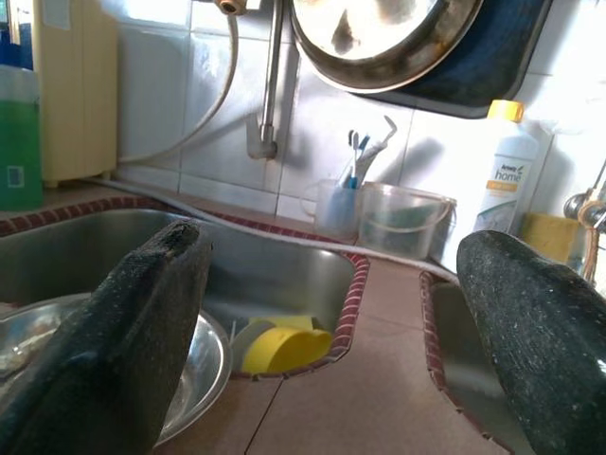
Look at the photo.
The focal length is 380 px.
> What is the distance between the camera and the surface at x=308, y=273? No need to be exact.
573 millimetres, roughly.
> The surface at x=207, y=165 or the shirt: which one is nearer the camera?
I don't see any shirt in this image.
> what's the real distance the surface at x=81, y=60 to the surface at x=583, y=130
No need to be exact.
It comes to 736 millimetres.
